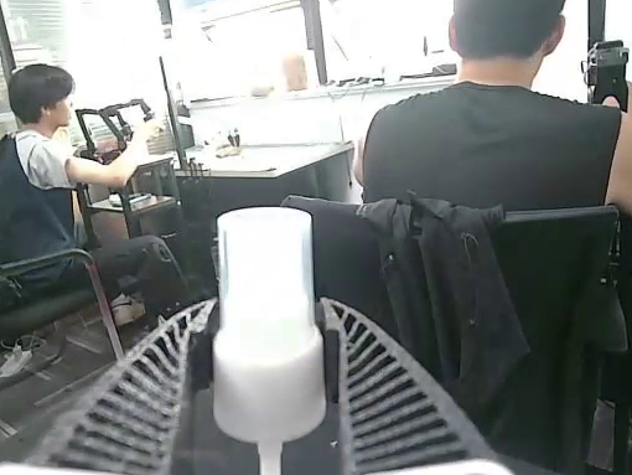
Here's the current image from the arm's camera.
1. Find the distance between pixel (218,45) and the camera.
about 284 cm
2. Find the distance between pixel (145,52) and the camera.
about 310 cm
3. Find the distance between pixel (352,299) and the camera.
about 82 cm
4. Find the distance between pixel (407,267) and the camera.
about 73 cm
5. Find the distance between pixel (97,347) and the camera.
about 231 cm
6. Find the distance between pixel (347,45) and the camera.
about 243 cm
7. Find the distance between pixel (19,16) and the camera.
about 269 cm
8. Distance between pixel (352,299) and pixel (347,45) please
about 186 cm
